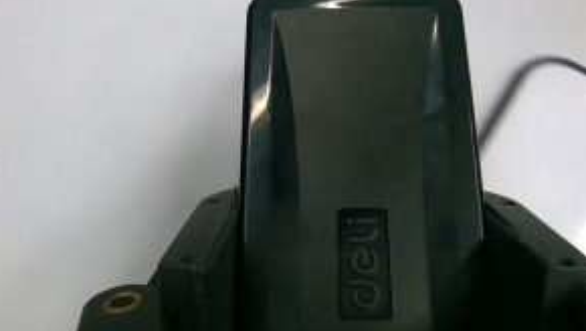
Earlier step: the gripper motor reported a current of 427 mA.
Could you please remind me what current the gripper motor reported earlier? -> 427 mA
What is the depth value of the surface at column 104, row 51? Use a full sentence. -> The image puts the surface at column 104, row 51 at a depth of 20.8 centimetres.
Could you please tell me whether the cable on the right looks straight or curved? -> The cable on the right is curved.
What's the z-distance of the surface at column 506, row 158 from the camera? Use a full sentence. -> The distance between the lens and the surface at column 506, row 158 is 17.6 centimetres.
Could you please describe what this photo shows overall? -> A black object with glossy sides and a matte middle panel sits between two dark gripper fingers, with the word "deli" on it. The background is a plain, pale surface, and a dark cable curves in at the right.
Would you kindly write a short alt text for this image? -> A black deli-branded object between two dark gripper fingers against a pale background.
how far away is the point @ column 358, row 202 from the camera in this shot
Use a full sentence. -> In camera coordinates, the point @ column 358, row 202 has a depth of 7.6 centimetres.
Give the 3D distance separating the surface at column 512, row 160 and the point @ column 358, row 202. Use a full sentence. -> As the crow flies, the surface at column 512, row 160 to the point @ column 358, row 202 is 12.6 centimetres.
